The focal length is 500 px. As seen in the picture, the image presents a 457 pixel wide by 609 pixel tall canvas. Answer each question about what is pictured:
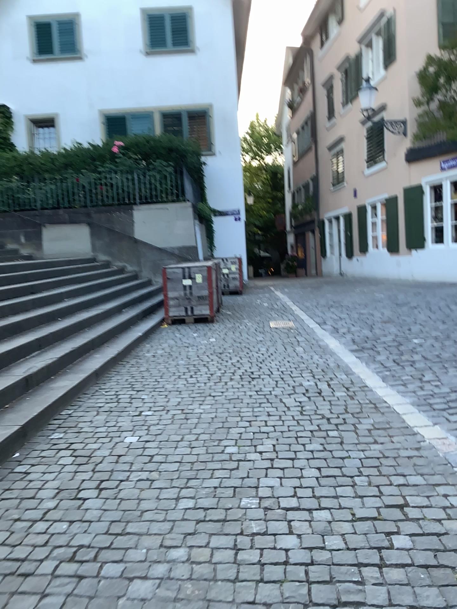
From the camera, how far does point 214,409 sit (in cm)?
399

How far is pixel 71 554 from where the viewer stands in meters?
2.15

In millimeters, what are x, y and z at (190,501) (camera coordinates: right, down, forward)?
(-186, 1026, 2531)

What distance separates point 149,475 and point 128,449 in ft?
1.42

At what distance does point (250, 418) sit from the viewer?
374 cm

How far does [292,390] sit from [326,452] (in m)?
1.34

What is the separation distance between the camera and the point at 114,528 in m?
2.33

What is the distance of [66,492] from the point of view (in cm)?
268

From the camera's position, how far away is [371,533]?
2.19 m

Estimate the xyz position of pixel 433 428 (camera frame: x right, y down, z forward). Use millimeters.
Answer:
(1364, 865, 3342)

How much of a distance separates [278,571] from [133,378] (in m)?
3.14

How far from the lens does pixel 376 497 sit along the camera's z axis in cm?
250

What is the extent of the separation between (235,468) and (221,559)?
84cm

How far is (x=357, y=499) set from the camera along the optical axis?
248cm

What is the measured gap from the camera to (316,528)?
7.39 feet

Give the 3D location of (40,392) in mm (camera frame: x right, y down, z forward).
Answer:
(-1519, 770, 4094)
